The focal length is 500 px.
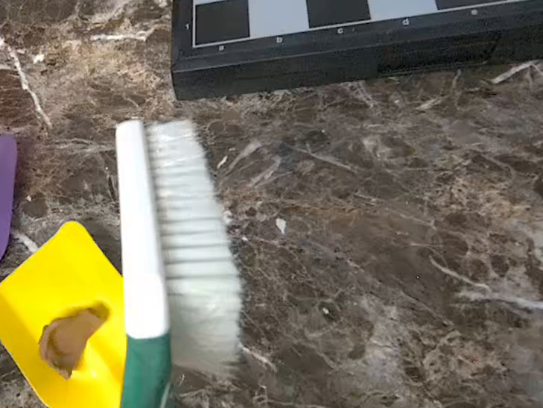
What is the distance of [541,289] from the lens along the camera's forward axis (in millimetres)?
272

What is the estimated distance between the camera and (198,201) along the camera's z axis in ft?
0.463

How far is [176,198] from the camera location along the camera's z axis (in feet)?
0.459

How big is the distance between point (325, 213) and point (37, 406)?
0.582ft

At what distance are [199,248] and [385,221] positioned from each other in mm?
174

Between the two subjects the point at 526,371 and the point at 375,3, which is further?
the point at 375,3

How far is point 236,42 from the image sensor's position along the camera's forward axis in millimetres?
301

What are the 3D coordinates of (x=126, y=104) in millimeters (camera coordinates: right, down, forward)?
(-94, -60, 317)

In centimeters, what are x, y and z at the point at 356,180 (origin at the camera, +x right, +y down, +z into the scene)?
(4.0, -1.1, 29.5)

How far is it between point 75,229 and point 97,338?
5.6 cm

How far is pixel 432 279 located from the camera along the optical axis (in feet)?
0.893

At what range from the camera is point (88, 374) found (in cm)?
23.1

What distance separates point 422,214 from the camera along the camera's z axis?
0.287 m

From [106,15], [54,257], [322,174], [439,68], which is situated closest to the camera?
[54,257]

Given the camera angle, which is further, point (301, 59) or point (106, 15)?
point (106, 15)

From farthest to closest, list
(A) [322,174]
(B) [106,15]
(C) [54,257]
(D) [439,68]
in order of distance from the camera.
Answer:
(B) [106,15] > (D) [439,68] > (A) [322,174] > (C) [54,257]

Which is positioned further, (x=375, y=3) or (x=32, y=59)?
(x=32, y=59)

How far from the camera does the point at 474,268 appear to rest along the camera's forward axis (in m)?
0.275

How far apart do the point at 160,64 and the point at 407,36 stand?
0.143 metres

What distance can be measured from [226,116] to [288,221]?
7.4 centimetres

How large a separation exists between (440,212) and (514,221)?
3.1cm

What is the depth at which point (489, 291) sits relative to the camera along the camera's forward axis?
10.64 inches

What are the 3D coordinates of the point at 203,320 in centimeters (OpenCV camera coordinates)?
(-1.6, 2.5, 11.6)
